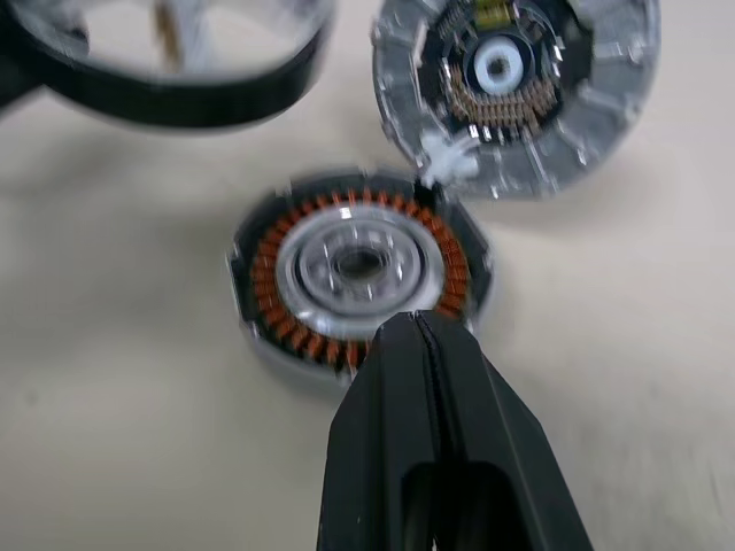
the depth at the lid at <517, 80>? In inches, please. The scene depth at the lid at <517, 80> is 6.2 inches.
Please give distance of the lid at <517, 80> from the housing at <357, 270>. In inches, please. The segment joining the lid at <517, 80> and the housing at <357, 270> has a length of 3.4 inches.
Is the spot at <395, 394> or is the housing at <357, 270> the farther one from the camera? In terms of distance to the camera, between the spot at <395, 394> and the housing at <357, 270> the larger belongs to the housing at <357, 270>.
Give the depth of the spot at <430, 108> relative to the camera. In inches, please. The spot at <430, 108> appears at a camera distance of 6.9 inches.
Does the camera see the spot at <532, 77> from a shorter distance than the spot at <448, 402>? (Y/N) N
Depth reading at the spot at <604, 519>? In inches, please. The depth of the spot at <604, 519> is 5.4 inches.
